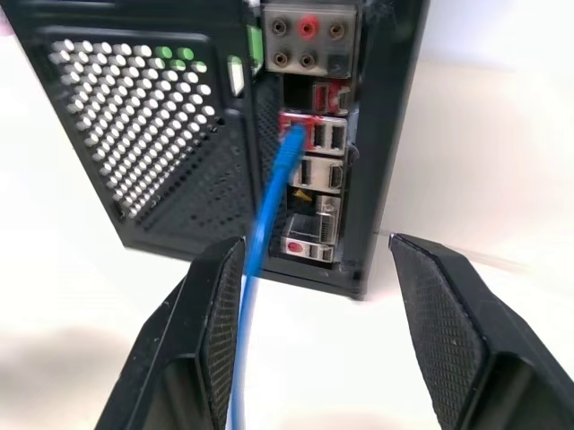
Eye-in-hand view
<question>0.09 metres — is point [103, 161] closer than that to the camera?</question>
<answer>No</answer>
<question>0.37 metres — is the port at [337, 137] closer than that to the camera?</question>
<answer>Yes</answer>
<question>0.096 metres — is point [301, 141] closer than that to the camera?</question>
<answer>No</answer>
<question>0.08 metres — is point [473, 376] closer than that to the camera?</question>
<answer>Yes</answer>
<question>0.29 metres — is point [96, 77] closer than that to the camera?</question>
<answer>Yes</answer>
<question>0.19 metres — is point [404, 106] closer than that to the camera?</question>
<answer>Yes</answer>
